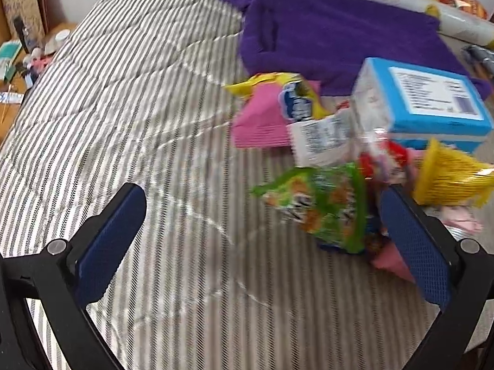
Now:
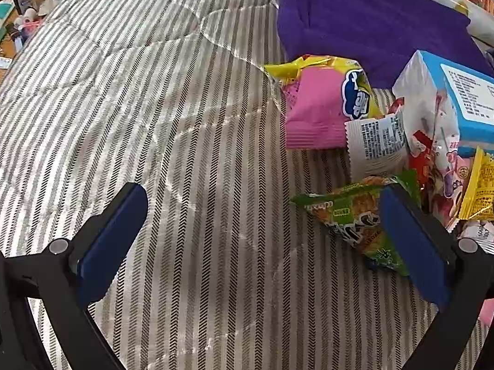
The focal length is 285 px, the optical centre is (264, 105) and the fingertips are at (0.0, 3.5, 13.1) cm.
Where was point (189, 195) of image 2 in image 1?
[169, 190]
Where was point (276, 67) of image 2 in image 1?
[235, 86]
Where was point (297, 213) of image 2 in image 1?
[256, 201]
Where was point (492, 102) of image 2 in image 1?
[448, 96]
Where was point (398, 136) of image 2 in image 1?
[342, 133]
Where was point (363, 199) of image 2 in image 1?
[295, 183]
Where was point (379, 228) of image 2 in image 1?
[318, 210]
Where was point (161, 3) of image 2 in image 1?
[148, 40]
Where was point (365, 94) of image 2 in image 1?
[306, 100]
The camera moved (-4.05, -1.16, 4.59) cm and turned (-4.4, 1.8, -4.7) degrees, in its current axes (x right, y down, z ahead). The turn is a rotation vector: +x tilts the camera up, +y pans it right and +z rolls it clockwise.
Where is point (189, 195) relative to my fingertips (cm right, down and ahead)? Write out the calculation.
In image 1: (169, 190)
Lens distortion: small
Without the rotation = (169, 190) rotated by (4.4, -1.8, 4.7) degrees = (155, 159)
Shift in y = 159 - 195 = -36 px
Pixels from centre = 159 - 105 = 54 px
Depth = (focal length * move down - pixels from centre * move ahead) / shift = (285 * (-1.16) - 54 * 4.59) / (-36) = (-330.6 - 247.86) / (-36) = -578.46 / (-36) = 16.1 cm
Right of the camera ≈ -4.5 cm
Down from the camera ≈ 5.4 cm
Offset = (right, down, depth) - fingertips = (-4.5, 5.4, 16.1) - (0.0, 3.5, 13.1) = (-4.5, 1.9, 3.0) cm
Between the fingers? no
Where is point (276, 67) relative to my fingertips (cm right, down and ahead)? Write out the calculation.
In image 1: (235, 86)
Lens distortion: small
Without the rotation = (235, 86) rotated by (4.4, -1.8, 4.7) degrees = (228, 61)
Shift in x = 228 - 276 = -48 px
Pixels from centre = 228 - 264 = -36 px
Depth = (focal length * move right - pixels from centre * move ahead) / shift = (285 * (-4.05) - (-36) * 4.59) / (-48) = (-1154.25 - (-165.24)) / (-48) = -989.01 / (-48) = 20.6 cm
Right of the camera = (x - centre x) * depth / focal length = (276 - 264) * 20.6 / 285 = 0.9 cm
Down from the camera = (y - centre y) * depth / focal length = (67 - 105) * 20.6 / 285 = -2.7 cm
Offset = (right, down, depth) - fingertips = (0.9, -2.7, 20.6) - (0.0, 3.5, 13.1) = (0.9, -6.2, 7.5) cm
Between the fingers? no
